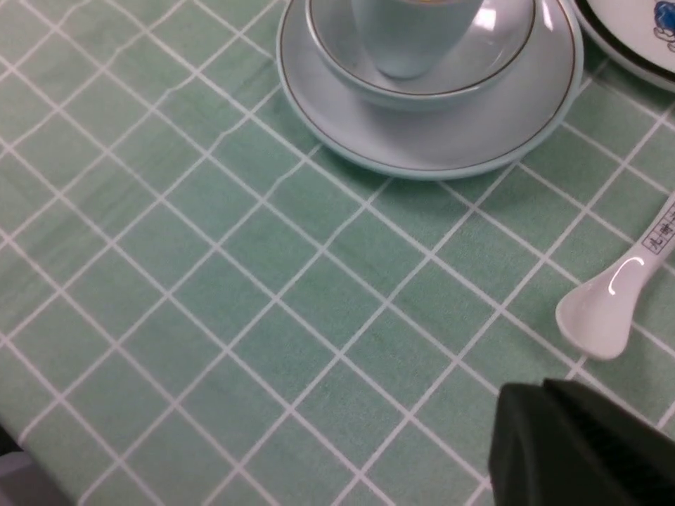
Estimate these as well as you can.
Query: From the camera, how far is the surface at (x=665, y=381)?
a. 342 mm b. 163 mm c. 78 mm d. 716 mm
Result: a.
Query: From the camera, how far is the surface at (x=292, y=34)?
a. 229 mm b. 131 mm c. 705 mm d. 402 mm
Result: d.
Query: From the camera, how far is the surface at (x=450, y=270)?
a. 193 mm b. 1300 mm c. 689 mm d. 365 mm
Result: d.
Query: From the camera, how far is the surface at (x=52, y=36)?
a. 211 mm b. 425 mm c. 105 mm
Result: b.
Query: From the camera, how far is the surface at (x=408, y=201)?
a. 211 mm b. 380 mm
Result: b.
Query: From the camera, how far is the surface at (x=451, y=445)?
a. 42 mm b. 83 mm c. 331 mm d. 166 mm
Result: c.
